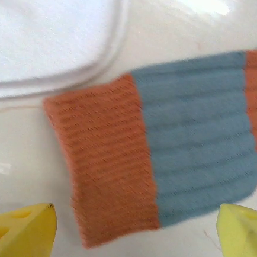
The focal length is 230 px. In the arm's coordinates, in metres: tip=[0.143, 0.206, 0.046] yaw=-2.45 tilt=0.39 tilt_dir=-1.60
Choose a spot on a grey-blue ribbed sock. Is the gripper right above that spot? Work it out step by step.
Grey-blue ribbed sock: pixel (200, 138)
Where the gripper would land: (125, 192)
Gap right in the picture ≈ 0.040 m
Gap up in the picture ≈ 0.025 m
Picture right, in the arm's axes = (cos(yaw), sin(yaw)) = (cos(-2.45), sin(-2.45)) = (-0.770, -0.638)
Picture up, in the arm's axes = (-sin(yaw), cos(yaw)) = (0.638, -0.770)
Move = gap right × picture right + gap up × picture up = 0.040 × (-0.770, -0.638) + 0.025 × (0.638, -0.770) = (-0.015, -0.045) m
New position = tip + move = (0.143, 0.206) + (-0.015, -0.045) = (0.128, 0.161) m
Distance to move = √((-0.015)² + (-0.045)²) = 0.047 m
Lined up (within 0.02 m)? 0.047 ≥ 0.02, so no
